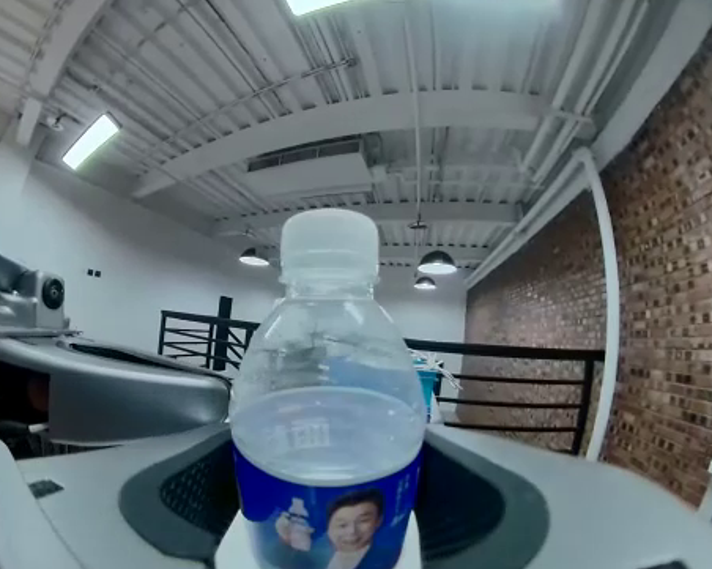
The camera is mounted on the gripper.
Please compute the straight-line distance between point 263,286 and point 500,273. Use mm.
about 4989 mm
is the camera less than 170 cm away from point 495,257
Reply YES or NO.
NO
